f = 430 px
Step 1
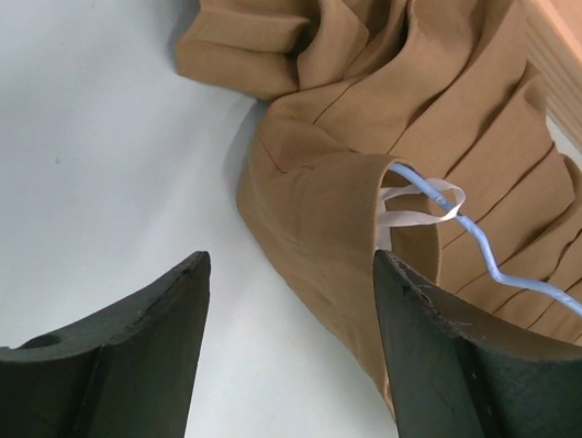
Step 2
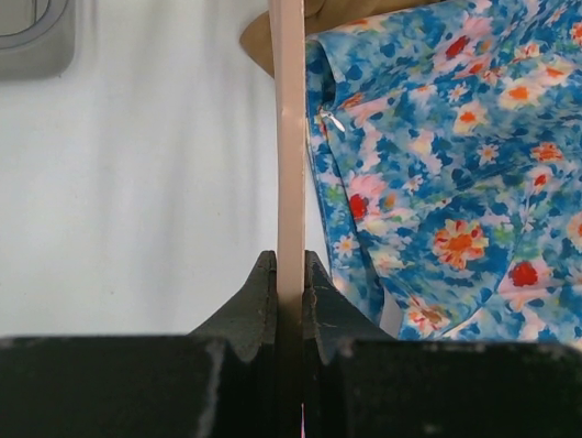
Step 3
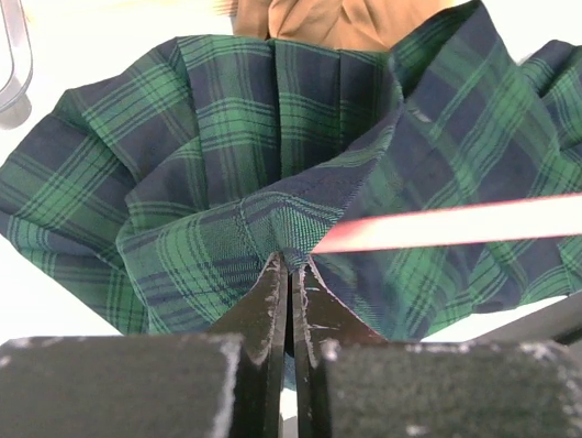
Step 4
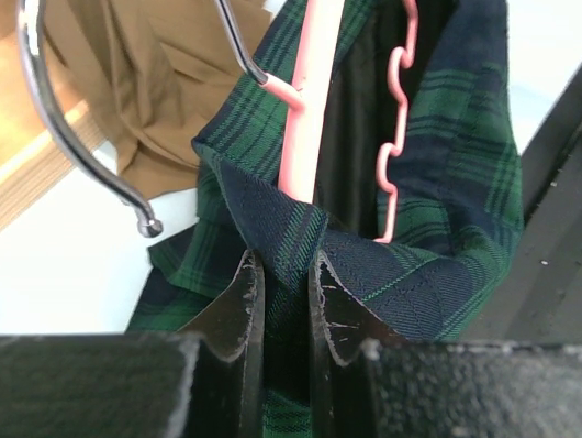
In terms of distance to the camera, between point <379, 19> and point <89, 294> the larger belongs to point <89, 294>.
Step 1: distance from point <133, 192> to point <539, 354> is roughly 8 inches
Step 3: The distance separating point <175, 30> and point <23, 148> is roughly 7 inches.
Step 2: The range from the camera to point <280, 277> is 4 inches.
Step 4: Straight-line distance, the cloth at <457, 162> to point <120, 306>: 13 inches.
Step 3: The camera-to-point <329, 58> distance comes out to 14 inches.
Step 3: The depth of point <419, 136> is 12 inches.
